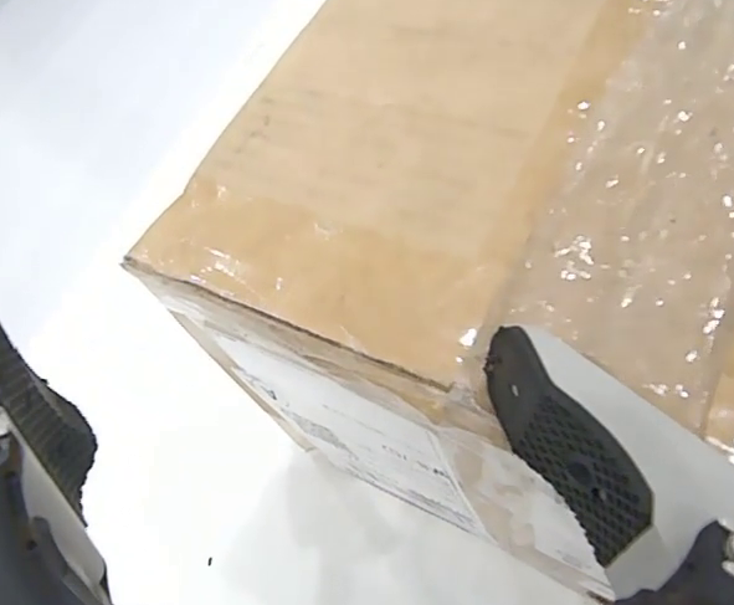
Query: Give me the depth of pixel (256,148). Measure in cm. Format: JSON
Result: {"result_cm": 16}
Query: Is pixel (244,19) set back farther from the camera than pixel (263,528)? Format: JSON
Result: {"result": true}
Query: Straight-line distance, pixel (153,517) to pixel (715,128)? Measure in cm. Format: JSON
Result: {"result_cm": 27}
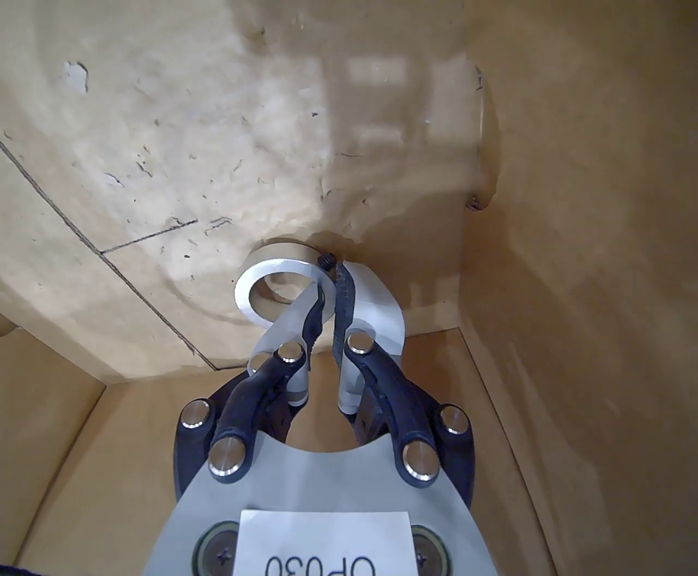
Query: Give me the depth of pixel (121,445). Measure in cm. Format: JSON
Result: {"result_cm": 18}
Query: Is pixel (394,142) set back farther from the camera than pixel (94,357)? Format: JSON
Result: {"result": false}
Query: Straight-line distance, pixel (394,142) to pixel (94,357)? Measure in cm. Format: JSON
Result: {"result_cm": 25}
